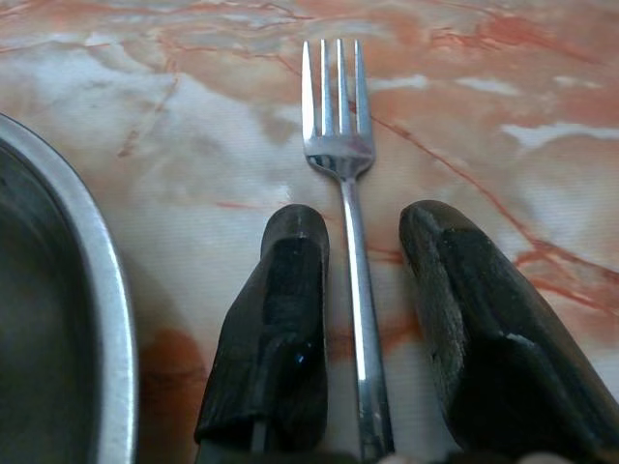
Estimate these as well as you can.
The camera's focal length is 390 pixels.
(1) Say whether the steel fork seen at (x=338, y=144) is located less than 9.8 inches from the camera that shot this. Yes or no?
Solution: Yes.
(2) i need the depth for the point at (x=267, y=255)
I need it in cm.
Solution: Roughly 7.4 centimetres.
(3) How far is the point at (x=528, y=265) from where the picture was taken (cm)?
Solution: Roughly 10.1 centimetres.
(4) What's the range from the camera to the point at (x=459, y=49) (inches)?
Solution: Roughly 6.7 inches.
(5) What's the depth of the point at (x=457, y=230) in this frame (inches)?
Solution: Roughly 3.6 inches.
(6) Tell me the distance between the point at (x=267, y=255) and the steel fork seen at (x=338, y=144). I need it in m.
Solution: Roughly 0.068 metres.
